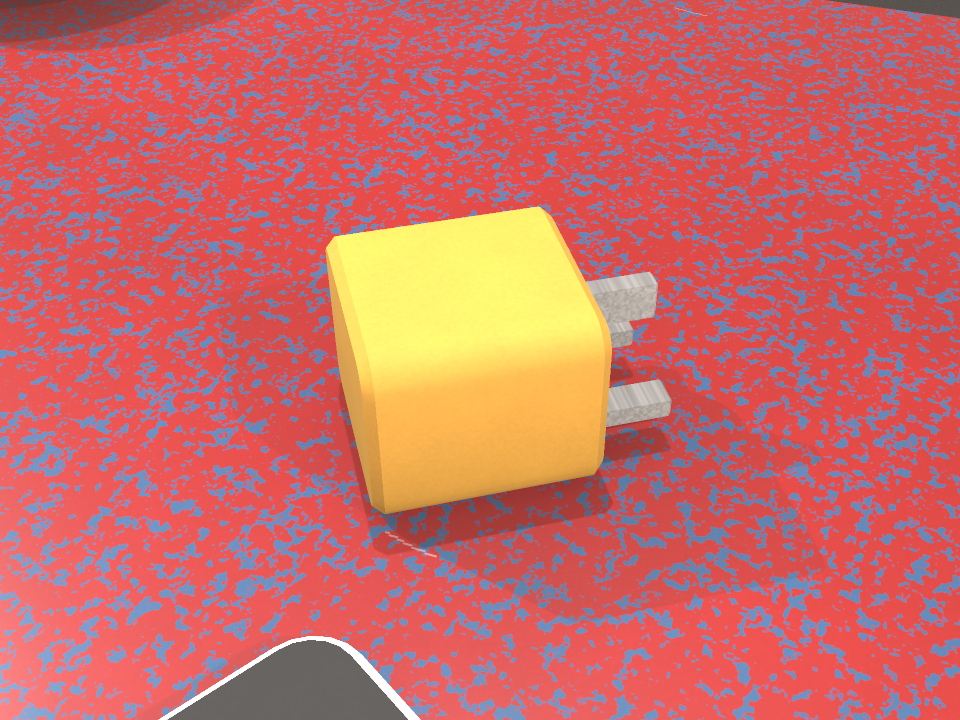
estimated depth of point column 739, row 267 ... 0.284 meters
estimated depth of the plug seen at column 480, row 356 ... 0.205 meters
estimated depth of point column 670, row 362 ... 0.259 meters
